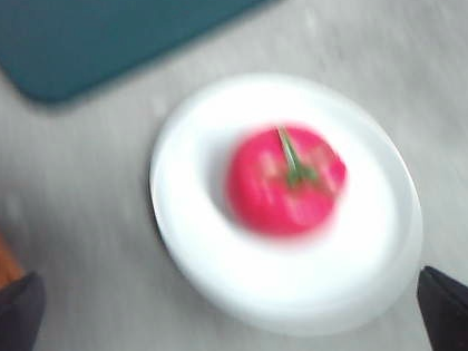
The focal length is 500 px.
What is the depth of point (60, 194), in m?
0.333
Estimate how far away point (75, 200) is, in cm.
33.2
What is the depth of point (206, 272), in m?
0.320
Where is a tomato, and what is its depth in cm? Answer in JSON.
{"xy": [289, 179], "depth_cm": 30.6}
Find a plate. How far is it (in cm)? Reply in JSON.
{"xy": [204, 230], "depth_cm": 33.6}
